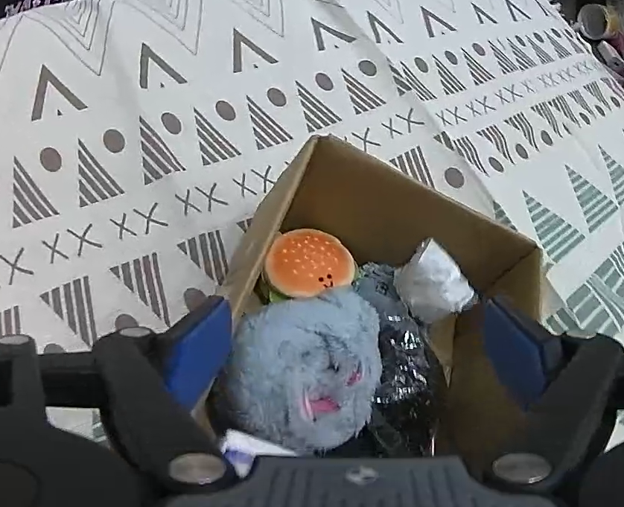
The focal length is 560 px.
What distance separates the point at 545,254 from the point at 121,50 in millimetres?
374

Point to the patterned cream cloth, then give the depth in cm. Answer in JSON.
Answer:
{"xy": [68, 139], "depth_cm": 32.9}

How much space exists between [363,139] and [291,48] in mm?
99

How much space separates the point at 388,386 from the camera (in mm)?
270

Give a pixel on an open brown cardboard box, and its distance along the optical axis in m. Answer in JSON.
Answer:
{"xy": [366, 190], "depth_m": 0.311}

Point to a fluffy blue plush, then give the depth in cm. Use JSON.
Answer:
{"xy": [301, 366], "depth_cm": 25.3}

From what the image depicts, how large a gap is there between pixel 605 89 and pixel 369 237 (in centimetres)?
47.4

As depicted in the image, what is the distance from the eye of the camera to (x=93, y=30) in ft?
1.186

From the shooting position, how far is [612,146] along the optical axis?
0.562m

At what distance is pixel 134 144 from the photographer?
0.347 metres

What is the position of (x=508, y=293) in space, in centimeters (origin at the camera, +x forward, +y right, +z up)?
(32.7, 12.0, -2.7)

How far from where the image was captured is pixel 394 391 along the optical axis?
270 millimetres

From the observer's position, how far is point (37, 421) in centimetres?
6.9

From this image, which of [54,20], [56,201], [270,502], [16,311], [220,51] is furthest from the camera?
[220,51]

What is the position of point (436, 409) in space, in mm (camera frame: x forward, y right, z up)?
(294, 67, -88)

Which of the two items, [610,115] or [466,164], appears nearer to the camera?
[466,164]

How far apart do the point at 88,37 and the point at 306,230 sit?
214 millimetres

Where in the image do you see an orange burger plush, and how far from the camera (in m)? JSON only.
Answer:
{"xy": [310, 262], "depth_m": 0.318}

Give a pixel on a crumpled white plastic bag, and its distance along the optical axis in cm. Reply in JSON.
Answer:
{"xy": [433, 281], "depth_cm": 32.1}

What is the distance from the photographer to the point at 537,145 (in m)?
0.509

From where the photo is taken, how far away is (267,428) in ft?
0.779
